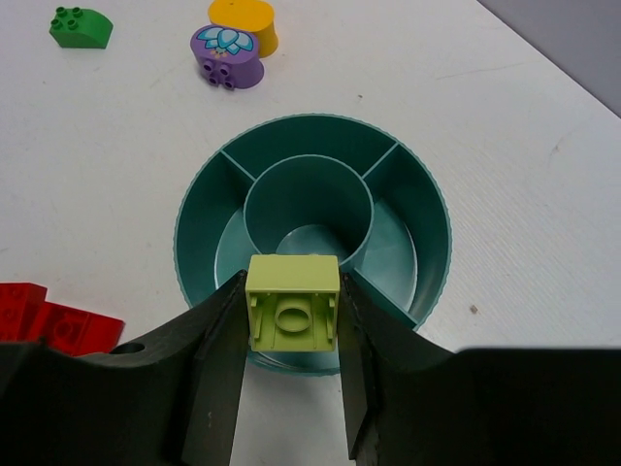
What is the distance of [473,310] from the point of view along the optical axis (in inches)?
10.95

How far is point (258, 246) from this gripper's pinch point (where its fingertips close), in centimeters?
5.3

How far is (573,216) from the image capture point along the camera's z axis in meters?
0.300

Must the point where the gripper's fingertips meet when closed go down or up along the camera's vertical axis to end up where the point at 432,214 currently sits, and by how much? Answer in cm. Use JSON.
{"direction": "up", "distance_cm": 3.1}

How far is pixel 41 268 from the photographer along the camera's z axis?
30.4cm

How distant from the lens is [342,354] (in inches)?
4.74

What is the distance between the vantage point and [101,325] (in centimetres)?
26.7

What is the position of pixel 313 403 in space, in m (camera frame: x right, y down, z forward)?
(0.002, 0.113, 0.261)

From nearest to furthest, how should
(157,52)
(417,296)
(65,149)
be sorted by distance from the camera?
(417,296) → (65,149) → (157,52)

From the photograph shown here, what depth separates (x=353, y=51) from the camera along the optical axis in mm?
366

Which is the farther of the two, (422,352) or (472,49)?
(472,49)

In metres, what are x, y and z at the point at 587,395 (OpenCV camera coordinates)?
(0.023, 0.013, 0.031)

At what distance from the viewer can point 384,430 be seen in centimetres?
6.4

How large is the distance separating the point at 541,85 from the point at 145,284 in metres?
0.386

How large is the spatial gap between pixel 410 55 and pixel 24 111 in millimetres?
373

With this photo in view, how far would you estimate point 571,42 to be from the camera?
0.335m

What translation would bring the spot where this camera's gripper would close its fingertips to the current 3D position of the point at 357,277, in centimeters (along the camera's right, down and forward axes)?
(3.1, 0.3, 4.8)

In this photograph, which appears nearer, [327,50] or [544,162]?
[544,162]

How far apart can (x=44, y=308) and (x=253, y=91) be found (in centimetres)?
24.8

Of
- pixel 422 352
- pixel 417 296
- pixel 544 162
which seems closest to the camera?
pixel 422 352

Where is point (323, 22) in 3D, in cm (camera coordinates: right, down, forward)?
(1.3, -21.7, 38.0)

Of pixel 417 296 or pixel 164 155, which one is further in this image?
pixel 164 155

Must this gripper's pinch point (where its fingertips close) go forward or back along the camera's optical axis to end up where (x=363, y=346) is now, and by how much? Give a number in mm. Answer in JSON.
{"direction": "back", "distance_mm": 69}

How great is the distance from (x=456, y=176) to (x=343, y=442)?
222mm

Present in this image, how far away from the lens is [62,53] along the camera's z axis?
1.251 ft

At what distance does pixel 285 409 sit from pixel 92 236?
0.208m

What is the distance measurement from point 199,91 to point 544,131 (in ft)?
1.029
